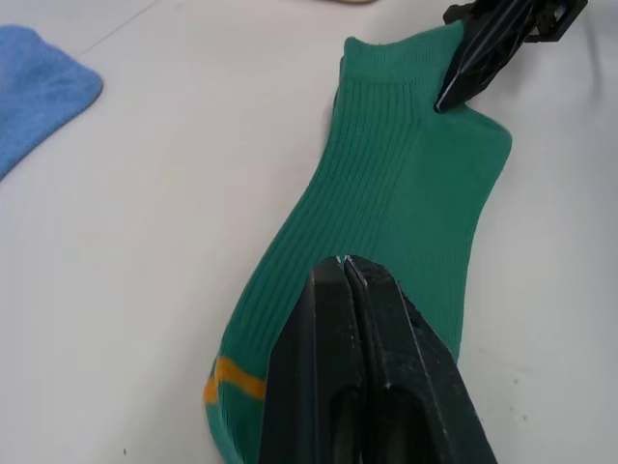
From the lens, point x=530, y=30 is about 19 cm away.
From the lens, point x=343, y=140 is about 18 cm away.
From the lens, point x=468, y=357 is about 14 cm away.
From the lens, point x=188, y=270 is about 16 cm away.
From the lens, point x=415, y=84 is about 19 cm away.
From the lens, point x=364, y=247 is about 15 cm away.
